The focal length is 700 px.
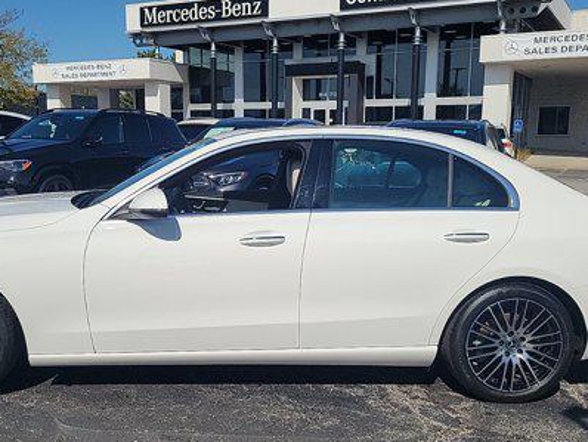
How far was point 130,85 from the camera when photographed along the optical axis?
43.3 metres

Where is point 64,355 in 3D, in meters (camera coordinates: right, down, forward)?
(-1.33, 0.77, 3.93)

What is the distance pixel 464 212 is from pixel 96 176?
23.1 ft

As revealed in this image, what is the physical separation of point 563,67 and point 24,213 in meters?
30.9

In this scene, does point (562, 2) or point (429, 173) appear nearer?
point (429, 173)

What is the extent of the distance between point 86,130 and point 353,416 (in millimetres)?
7347

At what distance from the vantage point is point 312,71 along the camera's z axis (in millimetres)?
38200

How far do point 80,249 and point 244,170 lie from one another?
1150 millimetres

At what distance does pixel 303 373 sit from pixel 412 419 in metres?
0.93

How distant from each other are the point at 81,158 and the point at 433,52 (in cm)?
2938

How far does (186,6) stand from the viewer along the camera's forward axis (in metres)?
39.9

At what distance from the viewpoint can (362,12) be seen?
3570 centimetres

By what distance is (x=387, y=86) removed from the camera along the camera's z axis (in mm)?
38056

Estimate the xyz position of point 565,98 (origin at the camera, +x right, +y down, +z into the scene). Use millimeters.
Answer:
(14420, -6504, 38464)

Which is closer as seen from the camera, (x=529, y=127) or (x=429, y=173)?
(x=429, y=173)

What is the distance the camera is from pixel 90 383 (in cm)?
430

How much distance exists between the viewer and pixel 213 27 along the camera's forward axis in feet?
131

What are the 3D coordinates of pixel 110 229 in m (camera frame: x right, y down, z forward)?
(-1.05, 0.05, 3.92)

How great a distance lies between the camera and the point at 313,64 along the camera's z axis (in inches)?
1500

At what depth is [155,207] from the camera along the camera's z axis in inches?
149

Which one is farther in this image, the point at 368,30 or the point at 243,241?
the point at 368,30
